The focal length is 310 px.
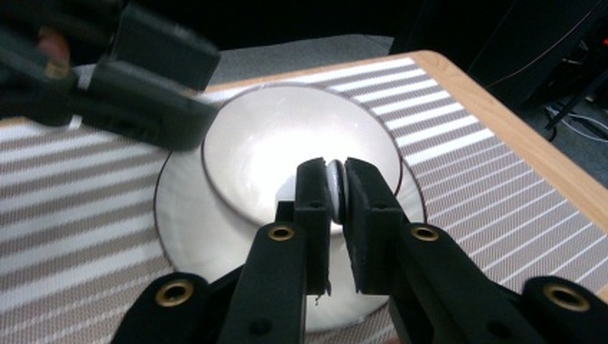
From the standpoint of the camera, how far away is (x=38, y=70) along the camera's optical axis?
8.1cm

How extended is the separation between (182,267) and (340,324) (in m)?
0.090

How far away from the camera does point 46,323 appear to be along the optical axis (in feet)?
0.553

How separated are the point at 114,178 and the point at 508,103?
145.1 centimetres

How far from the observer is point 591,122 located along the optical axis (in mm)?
1493

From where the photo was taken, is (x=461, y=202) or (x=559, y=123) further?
(x=559, y=123)

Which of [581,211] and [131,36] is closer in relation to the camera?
[131,36]

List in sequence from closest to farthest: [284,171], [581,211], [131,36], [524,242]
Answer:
[131,36] → [284,171] → [524,242] → [581,211]

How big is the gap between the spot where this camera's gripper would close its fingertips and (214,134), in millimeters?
96

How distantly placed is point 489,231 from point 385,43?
1381 mm

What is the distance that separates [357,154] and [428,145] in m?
0.130

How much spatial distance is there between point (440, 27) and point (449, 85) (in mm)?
1046

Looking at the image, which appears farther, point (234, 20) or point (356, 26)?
point (356, 26)

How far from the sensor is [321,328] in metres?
0.158

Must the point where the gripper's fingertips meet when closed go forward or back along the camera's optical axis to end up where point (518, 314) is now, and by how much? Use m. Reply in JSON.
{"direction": "back", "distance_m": 0.066}

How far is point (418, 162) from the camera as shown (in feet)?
0.943

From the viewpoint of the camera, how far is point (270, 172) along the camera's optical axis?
0.226m

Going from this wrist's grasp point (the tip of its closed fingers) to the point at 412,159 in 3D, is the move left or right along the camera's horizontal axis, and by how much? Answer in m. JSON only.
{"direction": "right", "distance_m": 0.092}

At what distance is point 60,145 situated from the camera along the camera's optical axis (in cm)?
24.1

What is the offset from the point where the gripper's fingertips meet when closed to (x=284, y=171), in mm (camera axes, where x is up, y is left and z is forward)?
(7, 23, 116)

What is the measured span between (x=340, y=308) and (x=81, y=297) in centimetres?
15.0

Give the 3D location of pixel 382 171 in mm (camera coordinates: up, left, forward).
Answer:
(0, -46, 184)

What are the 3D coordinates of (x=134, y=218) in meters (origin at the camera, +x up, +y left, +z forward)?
(-0.033, 0.116, 0.213)

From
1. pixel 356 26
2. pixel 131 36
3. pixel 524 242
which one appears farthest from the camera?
pixel 356 26

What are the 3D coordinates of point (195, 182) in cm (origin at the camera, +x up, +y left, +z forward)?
(-0.8, 7.5, 21.8)

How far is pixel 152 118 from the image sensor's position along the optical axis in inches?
4.05

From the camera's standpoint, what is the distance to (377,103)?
334mm
